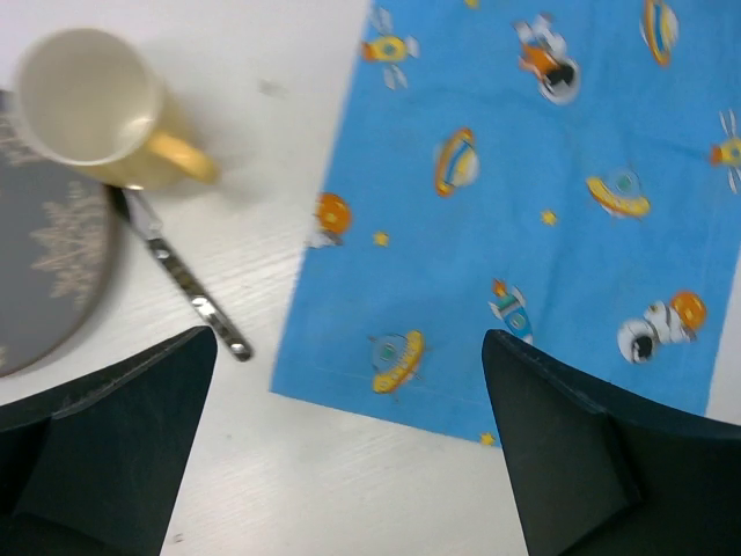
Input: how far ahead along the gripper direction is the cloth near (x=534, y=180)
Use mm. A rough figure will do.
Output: Approx. 222 millimeters
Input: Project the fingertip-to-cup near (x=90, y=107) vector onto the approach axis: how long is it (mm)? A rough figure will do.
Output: Approx. 186 millimeters
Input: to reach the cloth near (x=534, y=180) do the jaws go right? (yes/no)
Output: Yes
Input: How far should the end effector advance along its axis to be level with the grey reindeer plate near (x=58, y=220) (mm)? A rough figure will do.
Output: Approx. 165 millimeters
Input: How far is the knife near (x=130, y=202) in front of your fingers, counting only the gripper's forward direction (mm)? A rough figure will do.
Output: Approx. 186 millimeters
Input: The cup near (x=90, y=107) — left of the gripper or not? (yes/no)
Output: Yes
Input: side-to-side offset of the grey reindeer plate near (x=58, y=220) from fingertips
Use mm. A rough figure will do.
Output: Left 224 millimeters
